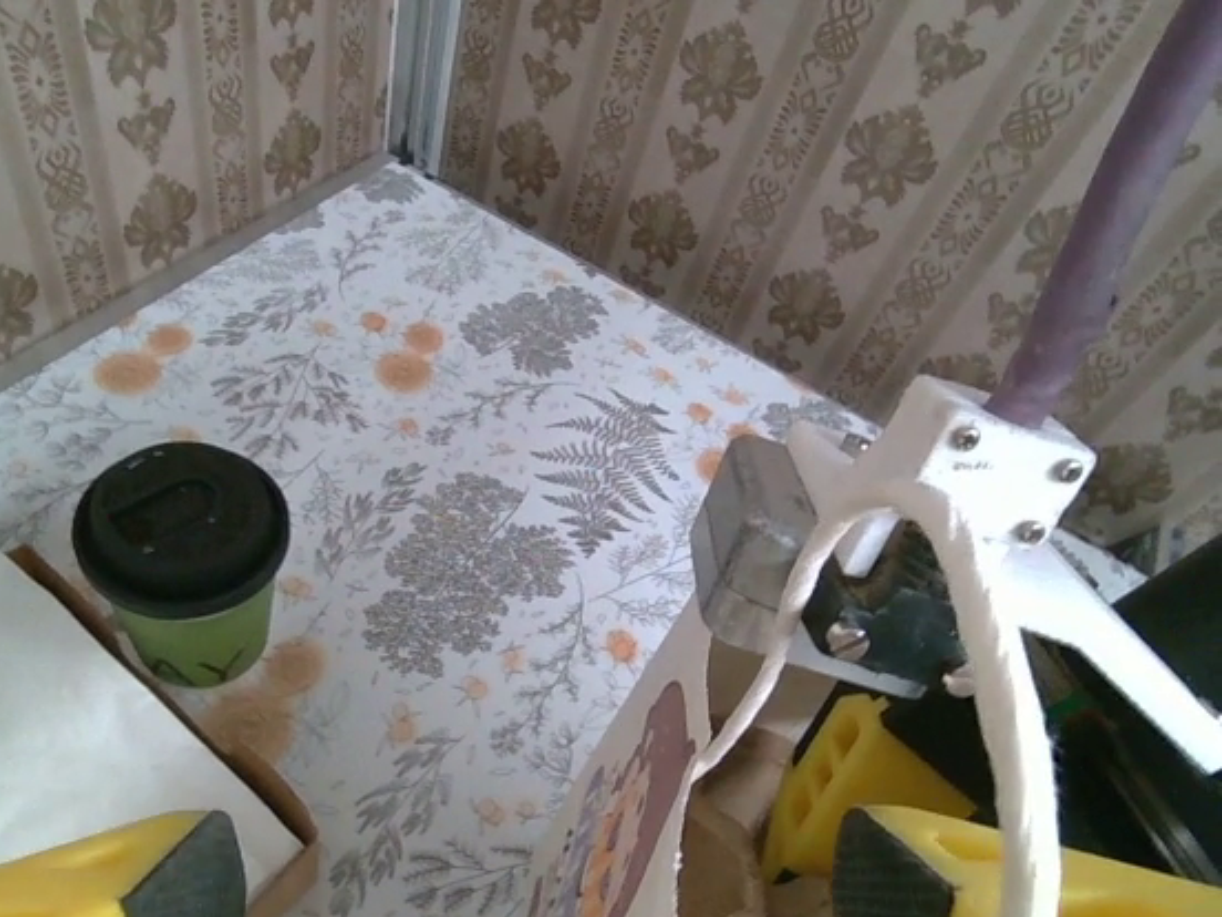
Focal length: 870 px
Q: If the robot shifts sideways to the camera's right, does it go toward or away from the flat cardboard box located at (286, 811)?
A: away from
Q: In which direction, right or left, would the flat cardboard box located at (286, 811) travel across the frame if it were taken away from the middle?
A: left
